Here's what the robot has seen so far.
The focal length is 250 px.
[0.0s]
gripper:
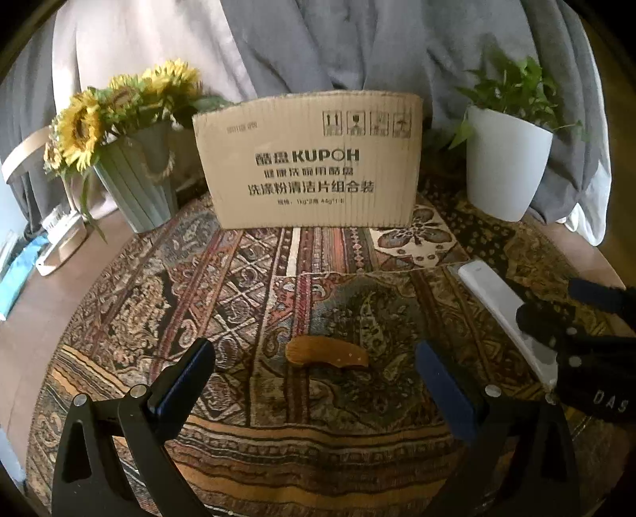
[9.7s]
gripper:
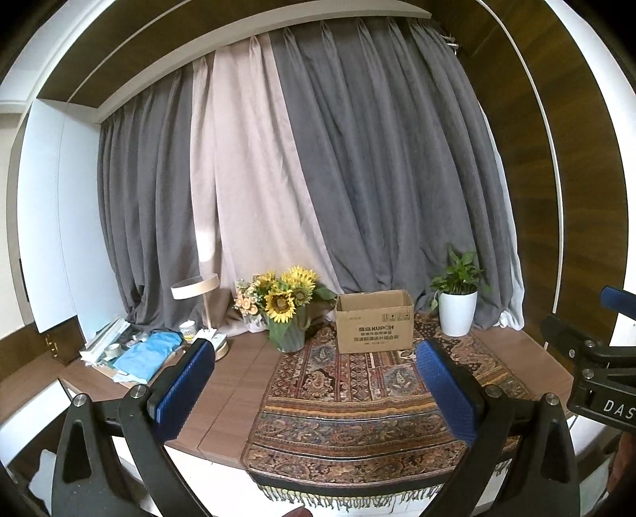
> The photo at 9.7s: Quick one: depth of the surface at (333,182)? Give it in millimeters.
~762 millimetres
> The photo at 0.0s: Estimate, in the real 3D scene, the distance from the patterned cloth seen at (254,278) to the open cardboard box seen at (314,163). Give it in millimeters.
~125 millimetres
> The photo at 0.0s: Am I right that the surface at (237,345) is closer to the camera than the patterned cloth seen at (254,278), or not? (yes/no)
yes
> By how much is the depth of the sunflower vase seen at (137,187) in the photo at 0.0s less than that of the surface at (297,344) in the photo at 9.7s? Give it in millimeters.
505 millimetres
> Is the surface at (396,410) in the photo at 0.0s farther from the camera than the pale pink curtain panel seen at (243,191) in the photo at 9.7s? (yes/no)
no
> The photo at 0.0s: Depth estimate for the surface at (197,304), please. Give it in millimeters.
~202 millimetres
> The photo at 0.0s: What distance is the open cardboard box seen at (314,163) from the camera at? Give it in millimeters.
~222 millimetres
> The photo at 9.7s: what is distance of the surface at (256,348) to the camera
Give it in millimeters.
~826 millimetres
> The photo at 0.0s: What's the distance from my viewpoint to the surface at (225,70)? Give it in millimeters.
~301 millimetres
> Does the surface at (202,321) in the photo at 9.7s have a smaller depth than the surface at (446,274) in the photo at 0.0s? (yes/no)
no
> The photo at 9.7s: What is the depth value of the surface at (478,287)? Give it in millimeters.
~692 millimetres
